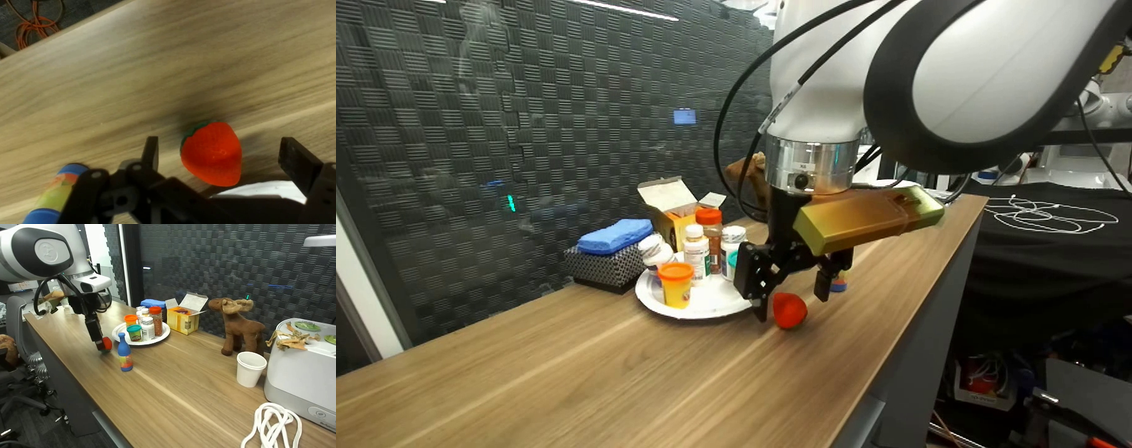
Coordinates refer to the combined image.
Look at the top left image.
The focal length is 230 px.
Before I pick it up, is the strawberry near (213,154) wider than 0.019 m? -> Yep
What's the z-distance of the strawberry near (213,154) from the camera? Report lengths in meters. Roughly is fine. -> 0.15 m
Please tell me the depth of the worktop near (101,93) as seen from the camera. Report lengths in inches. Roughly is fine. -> 7 in
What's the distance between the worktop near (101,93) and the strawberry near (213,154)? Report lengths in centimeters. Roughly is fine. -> 10 cm
